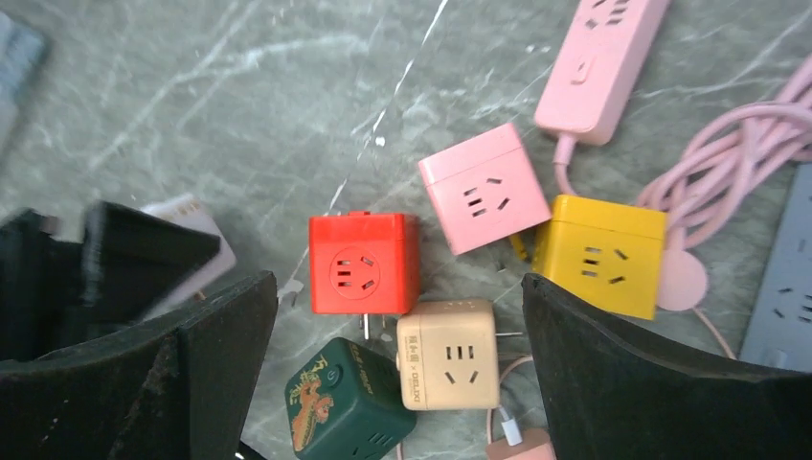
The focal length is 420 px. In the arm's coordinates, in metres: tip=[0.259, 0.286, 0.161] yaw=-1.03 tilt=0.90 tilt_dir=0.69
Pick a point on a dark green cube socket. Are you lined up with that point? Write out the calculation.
Dark green cube socket: at (350, 419)
Where the gripper would land if lowered vertically: (445, 258)
Error right in the picture ~ -0.045 m
Error up in the picture ~ -0.086 m
Picture right, in the arm's axes = (cos(yaw), sin(yaw)) = (cos(-1.03), sin(-1.03)) = (0.515, -0.857)
Picture up, in the arm's axes = (-sin(yaw), cos(yaw)) = (0.857, 0.515)
Move = error right * picture right + error up * picture up = -0.045 * (0.515, -0.857) + (-0.086) * (0.857, 0.515) = (-0.097, -0.006) m
New position = tip + move = (0.259, 0.286) + (-0.097, -0.006) = (0.162, 0.280) m
Distance to move = sqrt((-0.097)**2 + (-0.006)**2) = 0.097 m
Lined up (within 0.02 m)? 0.097 >= 0.02, so no
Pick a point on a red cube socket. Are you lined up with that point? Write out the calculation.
Red cube socket: at (365, 244)
Where the gripper would land if lowered vertically: (445, 258)
Error right in the picture ~ -0.040 m
Error up in the picture ~ 0.011 m
Picture right, in the arm's axes = (cos(yaw), sin(yaw)) = (cos(-1.03), sin(-1.03)) = (0.515, -0.857)
Picture up, in the arm's axes = (-sin(yaw), cos(yaw)) = (0.857, 0.515)
Move = error right * picture right + error up * picture up = -0.040 * (0.515, -0.857) + 0.011 * (0.857, 0.515) = (-0.011, 0.040) m
New position = tip + move = (0.259, 0.286) + (-0.011, 0.040) = (0.248, 0.326) m
Distance to move = sqrt((-0.011)**2 + 0.040**2) = 0.041 m
Lined up (within 0.02 m)? 0.041 >= 0.02, so no
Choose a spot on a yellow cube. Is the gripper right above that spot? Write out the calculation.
Yellow cube: at (598, 241)
Where the gripper would land if lowered vertically: (445, 258)
Error right in the picture ~ 0.089 m
Error up in the picture ~ 0.013 m
Picture right, in the arm's axes = (cos(yaw), sin(yaw)) = (cos(-1.03), sin(-1.03)) = (0.515, -0.857)
Picture up, in the arm's axes = (-sin(yaw), cos(yaw)) = (0.857, 0.515)
Move = error right * picture right + error up * picture up = 0.089 * (0.515, -0.857) + 0.013 * (0.857, 0.515) = (0.057, -0.070) m
New position = tip + move = (0.259, 0.286) + (0.057, -0.070) = (0.316, 0.216) m
Distance to move = sqrt(0.057**2 + (-0.070)**2) = 0.090 m
Lined up (within 0.02 m)? 0.090 >= 0.02, so no
